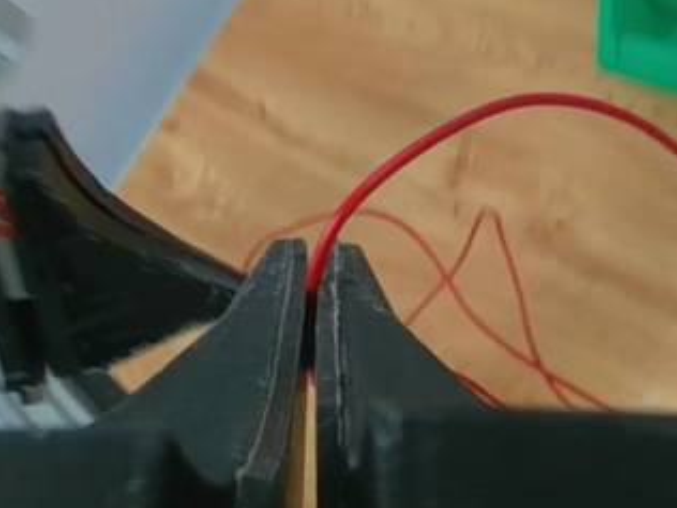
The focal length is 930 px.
viewer distance to the point at x=375, y=54 (inches): 30
nearer of the point at x=435, y=245 and the point at x=598, y=399: point at x=598, y=399
depth reading for the point at x=50, y=157 (inches): 13
the point at x=446, y=33 or the point at x=243, y=26 farther away: point at x=243, y=26
the point at x=594, y=288 distance to camera (inches): 23
the point at x=243, y=26 to the point at x=435, y=245 straight line (inches): 13
the point at x=375, y=54 distance from the point at x=598, y=399 (inches): 13
the point at x=594, y=288 → the point at x=446, y=33 length (inches): 10
